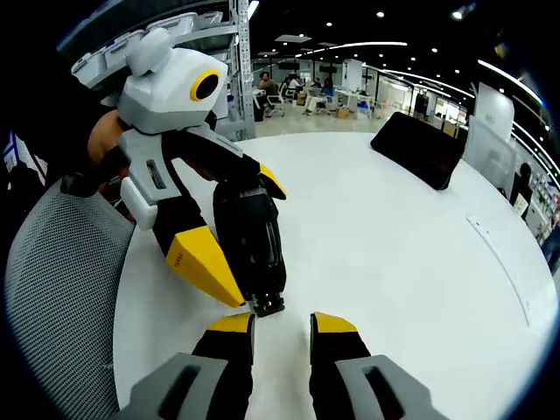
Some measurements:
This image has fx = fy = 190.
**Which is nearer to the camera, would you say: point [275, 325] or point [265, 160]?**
Point [275, 325]

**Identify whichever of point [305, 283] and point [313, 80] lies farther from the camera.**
Point [313, 80]

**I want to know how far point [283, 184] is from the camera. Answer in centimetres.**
30.9 centimeters

